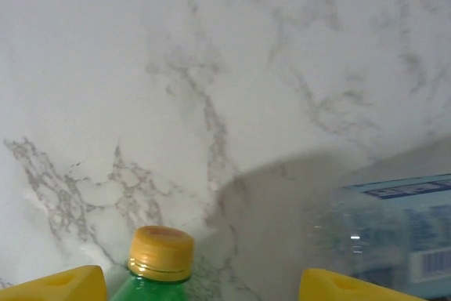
What's the approach distance from the fingertips to the blue label @ (396,227)? Roughly is fine. In the gripper's forward direction, the gap from the tips to the blue label @ (396,227) measures 2 in.
How far laterally do the gripper fingers have to travel to be aligned with the blue label @ (396,227)? Roughly is fine. The left/right gap between the gripper fingers and the blue label @ (396,227) measures 3 in to the right.
